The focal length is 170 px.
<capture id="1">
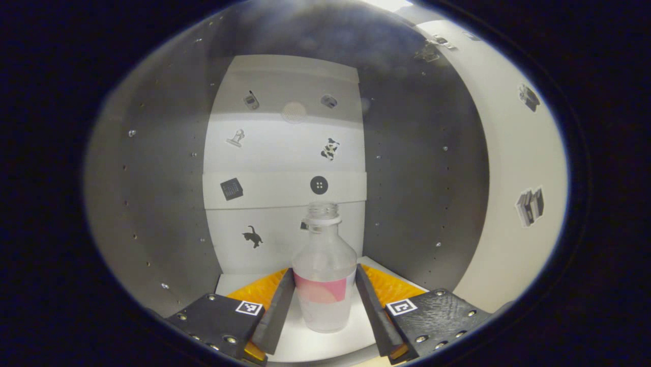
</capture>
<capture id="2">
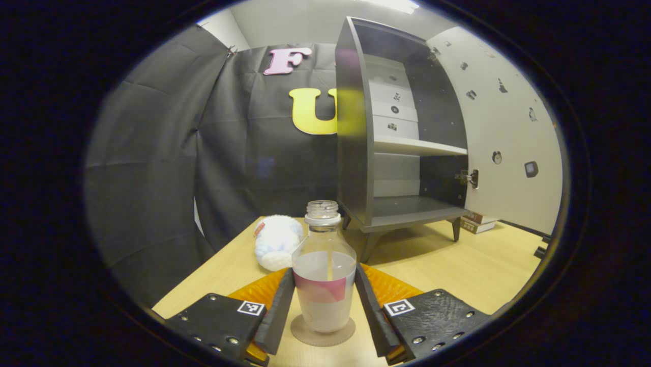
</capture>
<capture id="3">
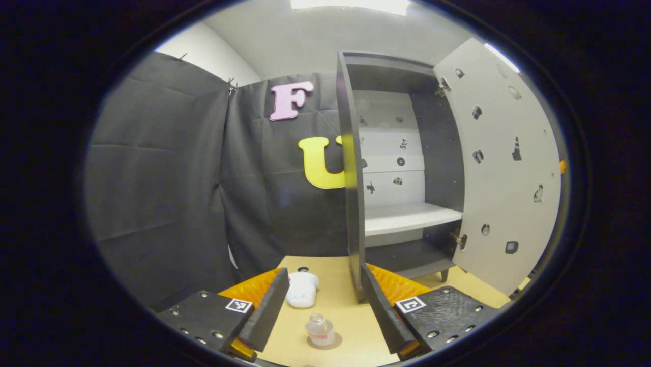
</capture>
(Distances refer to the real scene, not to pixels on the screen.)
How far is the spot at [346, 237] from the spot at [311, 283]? ~16.8 inches
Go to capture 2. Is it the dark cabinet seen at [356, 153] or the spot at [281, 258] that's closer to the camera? the spot at [281, 258]
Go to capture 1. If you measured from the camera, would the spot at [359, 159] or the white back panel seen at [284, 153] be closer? the white back panel seen at [284, 153]
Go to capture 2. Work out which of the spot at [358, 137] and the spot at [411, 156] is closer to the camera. the spot at [358, 137]
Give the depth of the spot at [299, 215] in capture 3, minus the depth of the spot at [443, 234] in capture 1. 27.6 inches
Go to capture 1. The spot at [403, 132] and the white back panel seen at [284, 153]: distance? ~9.7 inches
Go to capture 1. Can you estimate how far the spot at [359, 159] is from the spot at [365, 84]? ~9.8 inches
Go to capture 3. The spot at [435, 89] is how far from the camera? ~16.4 inches
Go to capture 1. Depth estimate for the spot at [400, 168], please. ~11.3 inches
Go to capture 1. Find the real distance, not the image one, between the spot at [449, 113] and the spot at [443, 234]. ~8.3 inches
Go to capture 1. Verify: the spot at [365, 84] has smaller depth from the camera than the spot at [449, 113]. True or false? false
